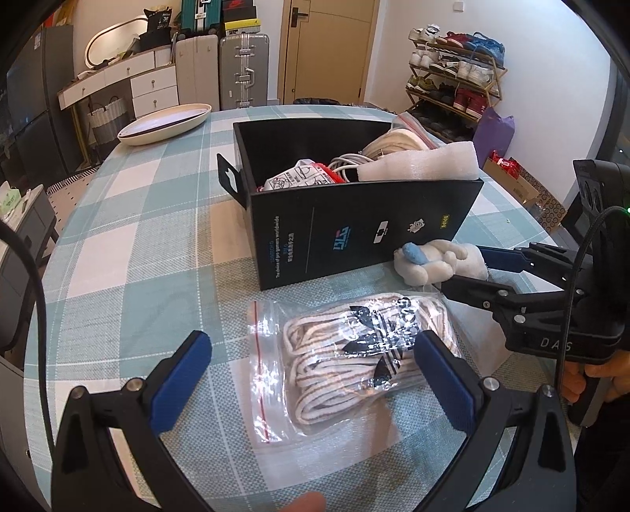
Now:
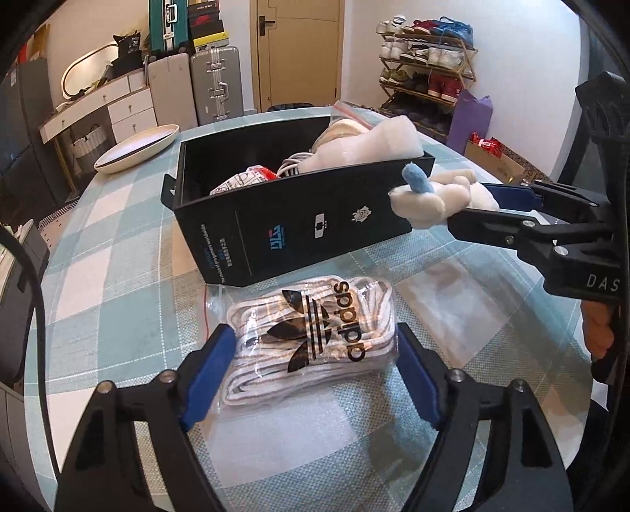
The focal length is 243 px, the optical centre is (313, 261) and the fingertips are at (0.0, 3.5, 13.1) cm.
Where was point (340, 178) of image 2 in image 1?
[407, 190]
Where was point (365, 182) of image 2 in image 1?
[428, 197]
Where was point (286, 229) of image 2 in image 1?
[352, 231]
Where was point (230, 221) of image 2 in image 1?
[302, 217]
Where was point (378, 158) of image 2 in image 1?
[443, 176]
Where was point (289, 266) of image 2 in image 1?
[341, 266]
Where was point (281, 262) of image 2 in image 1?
[334, 262]
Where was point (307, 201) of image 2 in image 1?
[377, 207]
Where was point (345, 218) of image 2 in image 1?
[402, 228]
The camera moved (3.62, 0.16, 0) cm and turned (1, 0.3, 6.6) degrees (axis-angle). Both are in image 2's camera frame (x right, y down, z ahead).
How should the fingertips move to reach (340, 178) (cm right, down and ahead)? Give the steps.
Same point in image 1: (407, 190)
Lens distortion: too large to triangulate
Depth ~ 13.2 cm
Right of the camera ~ 1.5 cm
Down from the camera ~ -4.8 cm
Offset = (right, down, depth) - fingertips = (1.5, -4.8, 13.2) - (0.0, 3.5, 13.1) = (1.5, -8.3, 0.1) cm
Is that point where the fingertips would close? no
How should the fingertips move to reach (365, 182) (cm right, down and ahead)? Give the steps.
Same point in image 1: (428, 197)
Lens distortion: too large to triangulate
Depth ~ 14.2 cm
Right of the camera ~ 3.2 cm
Down from the camera ~ -4.9 cm
Offset = (right, down, depth) - fingertips = (3.2, -4.9, 14.2) - (0.0, 3.5, 13.1) = (3.2, -8.4, 1.1) cm
Is that point where the fingertips would close? no
